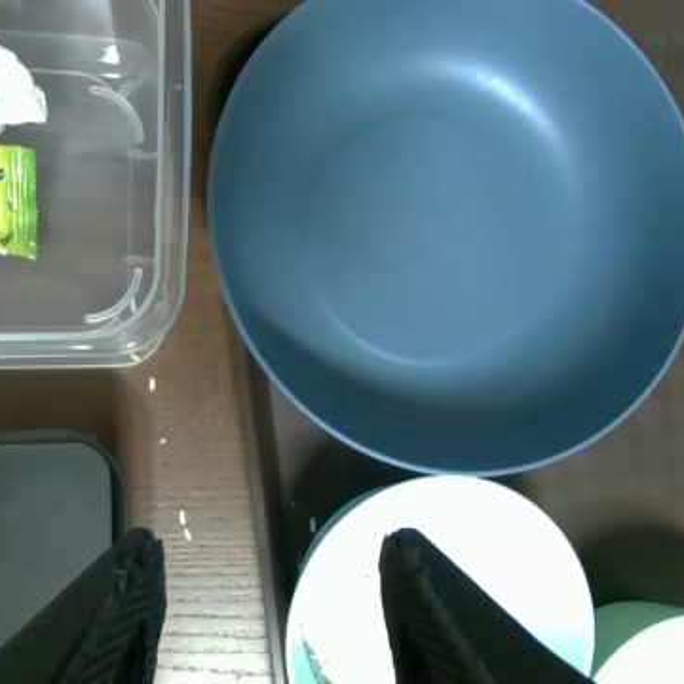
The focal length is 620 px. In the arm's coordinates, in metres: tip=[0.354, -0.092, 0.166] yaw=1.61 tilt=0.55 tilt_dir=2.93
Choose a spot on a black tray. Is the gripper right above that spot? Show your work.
Black tray: at (679, 504)
Spot straight below the gripper: (203, 452)
Offset right in the picture ≈ 0.229 m
Offset up in the picture ≈ -0.027 m
Picture right, in the arm's axes = (cos(yaw), sin(yaw)) = (cos(1.61), sin(1.61)) = (-0.039, 0.999)
Picture up, in the arm's axes = (-sin(yaw), cos(yaw)) = (-0.999, -0.039)
Move = offset right × picture right + offset up × picture up = 0.229 × (-0.039, 0.999) + (-0.027) × (-0.999, -0.039) = (0.018, 0.230) m
Target = tip + move = (0.354, -0.092) + (0.018, 0.230) = (0.372, 0.138) m
Length of the move = √(0.018² + 0.230²) = 0.231 m
Lined up (within 0.02 m)? 0.231 ≥ 0.02, so no
